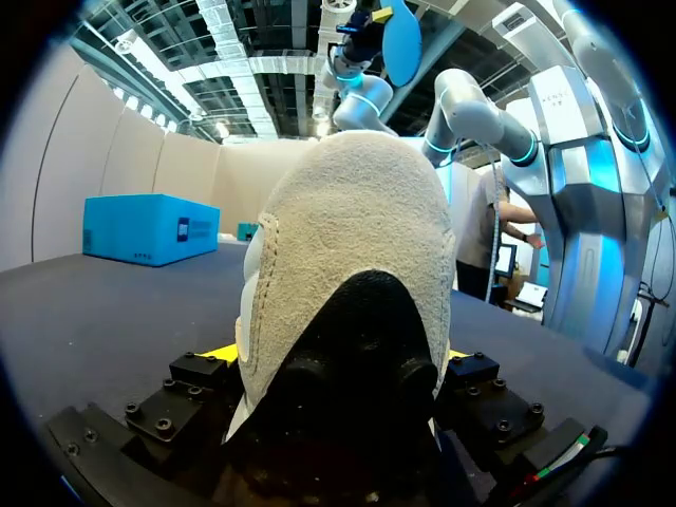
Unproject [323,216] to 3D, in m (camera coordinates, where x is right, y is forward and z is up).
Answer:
(-0.004, 0.070, 0.013)

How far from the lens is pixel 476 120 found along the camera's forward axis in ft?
1.125

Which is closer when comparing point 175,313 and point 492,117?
point 175,313

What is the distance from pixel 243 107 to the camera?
3994 mm

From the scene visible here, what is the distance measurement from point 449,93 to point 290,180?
1.720 ft

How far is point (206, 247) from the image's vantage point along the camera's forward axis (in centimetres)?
58.5

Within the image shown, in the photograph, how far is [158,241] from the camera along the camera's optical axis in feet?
1.074

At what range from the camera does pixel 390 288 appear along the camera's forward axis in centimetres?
6.1

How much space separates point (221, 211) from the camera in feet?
7.973

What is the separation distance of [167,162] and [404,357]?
2.835 m

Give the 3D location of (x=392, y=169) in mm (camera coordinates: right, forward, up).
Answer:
(20, 73, 32)

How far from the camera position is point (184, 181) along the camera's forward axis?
2072 mm

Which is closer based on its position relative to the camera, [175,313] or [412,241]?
[412,241]

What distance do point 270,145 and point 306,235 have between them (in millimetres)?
2731

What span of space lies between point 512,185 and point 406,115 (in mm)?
5044

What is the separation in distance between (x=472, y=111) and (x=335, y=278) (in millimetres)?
511

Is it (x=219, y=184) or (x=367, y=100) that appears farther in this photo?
(x=219, y=184)

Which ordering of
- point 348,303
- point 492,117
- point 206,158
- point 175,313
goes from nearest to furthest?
point 348,303 < point 175,313 < point 492,117 < point 206,158

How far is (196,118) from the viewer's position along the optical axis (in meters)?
3.952

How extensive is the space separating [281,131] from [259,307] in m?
5.845

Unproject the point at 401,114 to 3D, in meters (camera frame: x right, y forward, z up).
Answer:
(1.539, 4.299, 3.383)

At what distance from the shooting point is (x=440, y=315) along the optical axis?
0.069 m

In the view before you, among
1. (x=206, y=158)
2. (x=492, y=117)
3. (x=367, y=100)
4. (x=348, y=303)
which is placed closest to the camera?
(x=348, y=303)
